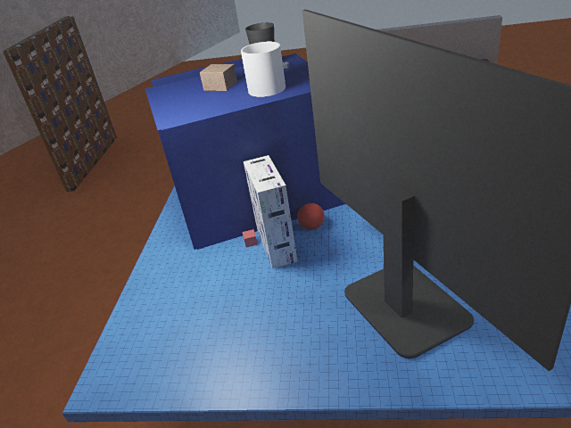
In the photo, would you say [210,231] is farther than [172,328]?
Yes

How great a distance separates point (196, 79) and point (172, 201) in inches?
14.21

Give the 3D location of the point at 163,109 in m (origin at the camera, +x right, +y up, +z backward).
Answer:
(-0.283, 0.244, -1.137)

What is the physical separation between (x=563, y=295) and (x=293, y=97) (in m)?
0.699

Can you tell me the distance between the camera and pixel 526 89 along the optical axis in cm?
52.7

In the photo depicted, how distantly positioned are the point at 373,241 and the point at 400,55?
1.777ft

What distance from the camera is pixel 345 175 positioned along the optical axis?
39.27 inches

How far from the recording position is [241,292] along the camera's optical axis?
3.511 ft

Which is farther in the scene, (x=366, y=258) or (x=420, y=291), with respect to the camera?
(x=366, y=258)

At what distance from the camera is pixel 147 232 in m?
2.878

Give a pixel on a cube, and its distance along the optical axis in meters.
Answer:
[250, 238], 1.187 meters

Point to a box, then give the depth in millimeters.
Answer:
[219, 77], 1166 millimeters

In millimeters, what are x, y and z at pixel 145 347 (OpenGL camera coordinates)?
(-279, -266, -977)

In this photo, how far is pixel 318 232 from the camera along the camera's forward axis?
1.213 meters

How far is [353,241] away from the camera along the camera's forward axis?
1.166 meters

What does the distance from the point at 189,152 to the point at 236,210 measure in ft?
0.644

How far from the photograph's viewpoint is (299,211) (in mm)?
1207

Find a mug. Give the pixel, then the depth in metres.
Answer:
(263, 69), 1.083 metres

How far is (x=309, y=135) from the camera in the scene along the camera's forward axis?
1.159 meters

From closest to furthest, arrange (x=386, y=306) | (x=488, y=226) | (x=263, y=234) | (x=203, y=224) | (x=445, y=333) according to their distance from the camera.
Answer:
(x=488, y=226)
(x=445, y=333)
(x=386, y=306)
(x=263, y=234)
(x=203, y=224)
